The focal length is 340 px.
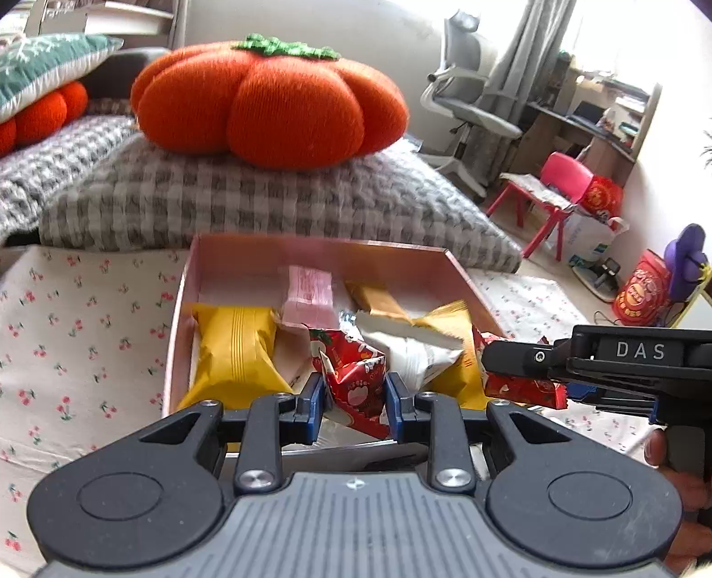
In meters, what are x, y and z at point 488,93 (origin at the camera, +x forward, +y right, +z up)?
(1.736, 0.837, 1.244)

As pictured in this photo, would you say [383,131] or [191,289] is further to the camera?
[383,131]

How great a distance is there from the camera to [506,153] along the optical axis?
1.93 meters

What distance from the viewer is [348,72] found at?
0.33 meters

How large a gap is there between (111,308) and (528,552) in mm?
306

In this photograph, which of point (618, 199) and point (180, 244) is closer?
point (180, 244)

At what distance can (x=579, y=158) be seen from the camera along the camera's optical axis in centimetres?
137.3

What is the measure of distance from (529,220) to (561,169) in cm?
39.6

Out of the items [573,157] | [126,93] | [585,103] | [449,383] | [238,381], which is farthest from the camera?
[585,103]

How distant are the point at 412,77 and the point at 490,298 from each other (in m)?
2.01

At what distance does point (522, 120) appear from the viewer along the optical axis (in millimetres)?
1828

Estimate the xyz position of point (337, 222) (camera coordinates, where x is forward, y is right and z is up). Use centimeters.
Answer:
(35.3, -1.9, 7.1)

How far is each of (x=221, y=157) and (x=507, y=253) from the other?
0.40m

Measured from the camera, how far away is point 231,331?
191 millimetres

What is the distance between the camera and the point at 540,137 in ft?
6.09

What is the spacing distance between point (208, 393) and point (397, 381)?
0.10 metres

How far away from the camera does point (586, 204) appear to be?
1.29 m

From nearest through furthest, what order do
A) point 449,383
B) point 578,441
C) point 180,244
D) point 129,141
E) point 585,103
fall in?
point 578,441, point 449,383, point 180,244, point 129,141, point 585,103

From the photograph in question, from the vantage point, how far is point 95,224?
9.93 inches

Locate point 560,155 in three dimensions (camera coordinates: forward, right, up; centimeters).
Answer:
(135.8, 102.7, 68.5)

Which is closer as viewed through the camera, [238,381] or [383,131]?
[238,381]

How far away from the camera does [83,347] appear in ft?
0.63

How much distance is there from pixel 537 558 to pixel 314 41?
2.16 m
